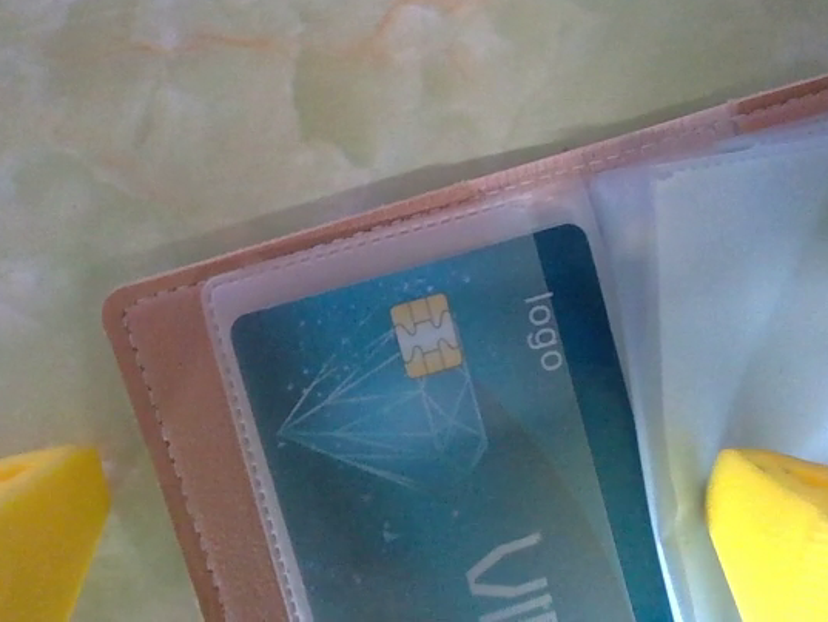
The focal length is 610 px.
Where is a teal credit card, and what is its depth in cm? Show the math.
Pixel: (440, 409)
Edges: (275, 493), (631, 420)
Size in pixels = sqrt((631 - 275)^2 + (493 - 420)^2) = 363 px
Physical size: about 5.8 cm
Distance = focal length * physical size / size in pixels = 610 * 5.8 / 363 = 9.7 cm
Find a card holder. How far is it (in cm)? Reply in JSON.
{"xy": [156, 320], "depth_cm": 9.6}
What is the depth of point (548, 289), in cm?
9.5
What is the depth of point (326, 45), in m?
0.098
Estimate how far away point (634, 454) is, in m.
0.097
